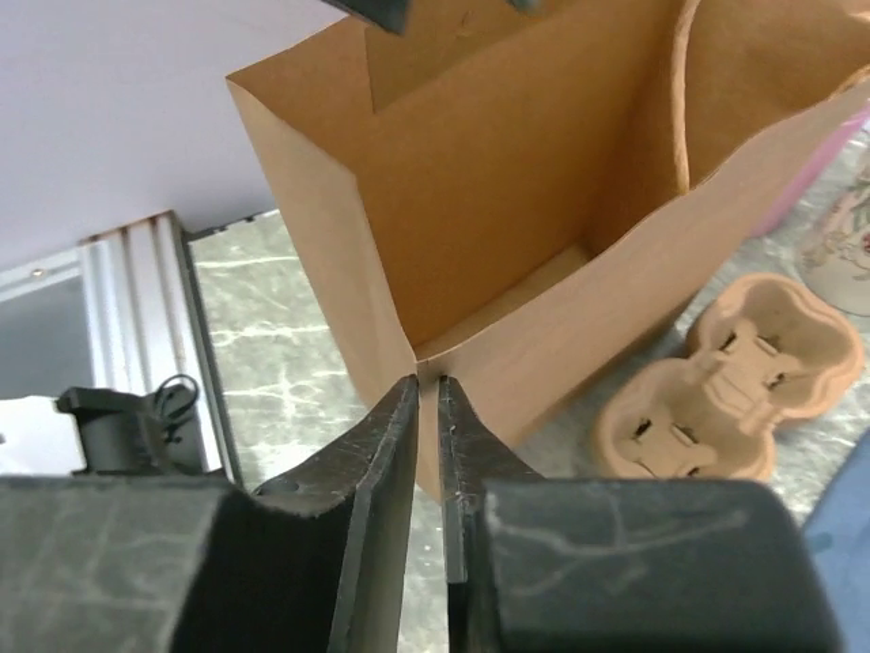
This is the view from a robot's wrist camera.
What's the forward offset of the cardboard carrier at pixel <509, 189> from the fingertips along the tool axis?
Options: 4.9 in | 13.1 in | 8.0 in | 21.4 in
8.0 in
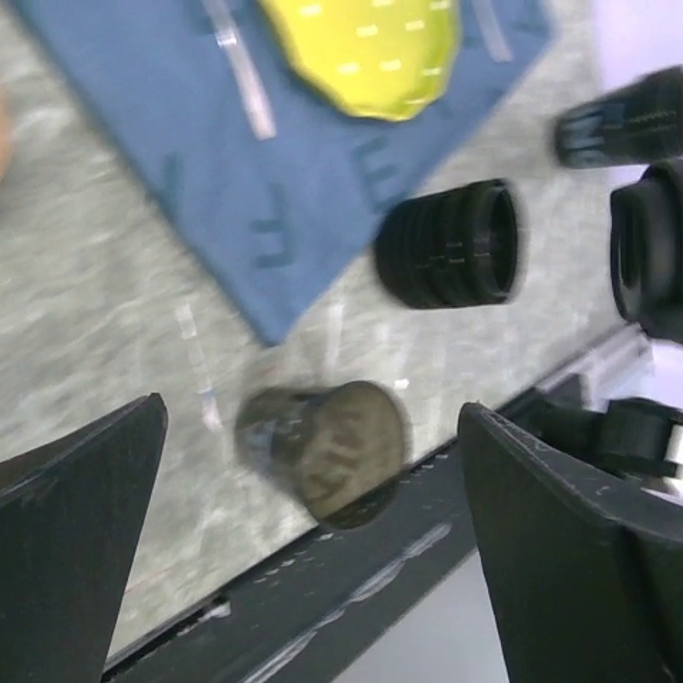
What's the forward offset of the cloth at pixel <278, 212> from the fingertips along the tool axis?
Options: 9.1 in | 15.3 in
9.1 in
